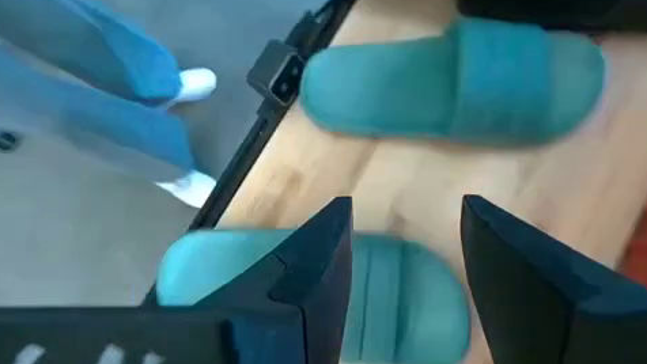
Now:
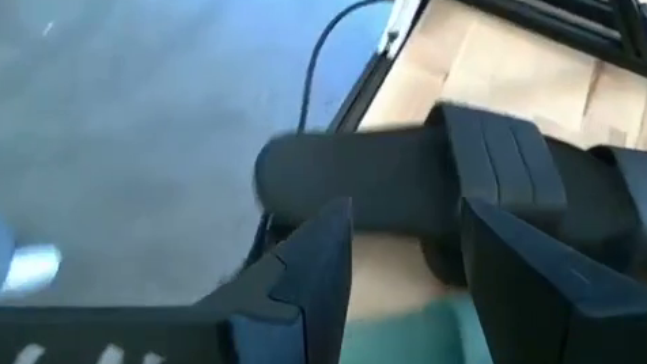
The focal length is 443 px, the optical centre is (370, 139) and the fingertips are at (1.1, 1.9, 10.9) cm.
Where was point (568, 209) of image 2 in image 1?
out of view
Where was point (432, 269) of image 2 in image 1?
[459, 9]
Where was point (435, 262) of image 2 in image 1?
[460, 3]
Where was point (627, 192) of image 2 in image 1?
out of view
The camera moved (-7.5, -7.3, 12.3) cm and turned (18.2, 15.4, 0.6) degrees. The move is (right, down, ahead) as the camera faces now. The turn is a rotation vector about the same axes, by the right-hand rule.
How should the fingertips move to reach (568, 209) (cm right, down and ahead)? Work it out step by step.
Match in image 1: out of view, so can't triangulate
Depth by eye ~ 29.6 cm
Right of the camera = (x - centre x) * depth / focal length = (568 - 370) * 29.6 / 443 = 13.2 cm
Down from the camera = (y - centre y) * depth / focal length = (209 - 139) * 29.6 / 443 = 4.7 cm
From the fingertips = (right, down, depth) - fingertips = (13.2, 4.7, 29.6) - (1.1, 1.9, 10.9) = (12.1, 2.8, 18.7) cm
Between the fingers? no
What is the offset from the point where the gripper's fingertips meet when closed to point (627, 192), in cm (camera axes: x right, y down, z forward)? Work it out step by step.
Match in image 1: out of view, so can't triangulate
Depth by eye ~ 30.7 cm
Right of the camera ~ 18.0 cm
Down from the camera ~ 3.7 cm
From the fingertips = (right, down, depth) - fingertips = (18.0, 3.7, 30.7) - (1.1, 1.9, 10.9) = (16.9, 1.8, 19.8) cm
Between the fingers? no
